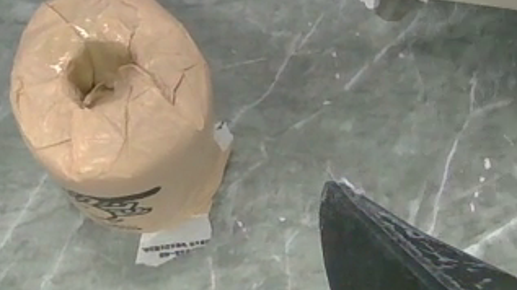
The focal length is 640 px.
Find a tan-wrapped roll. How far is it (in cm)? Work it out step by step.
Pixel: (111, 80)
Endpoints: (27, 141), (209, 80)
Span in the image = √((209 − 27)² + (141 − 80)²) = 192 px
True span ≈ 9.3 cm
Depth = focal length × true span / span in the image = 640 × 9.3 / 192 = 31.0 cm
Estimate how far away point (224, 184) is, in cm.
41.2
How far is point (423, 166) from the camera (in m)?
0.41
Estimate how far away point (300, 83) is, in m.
0.43
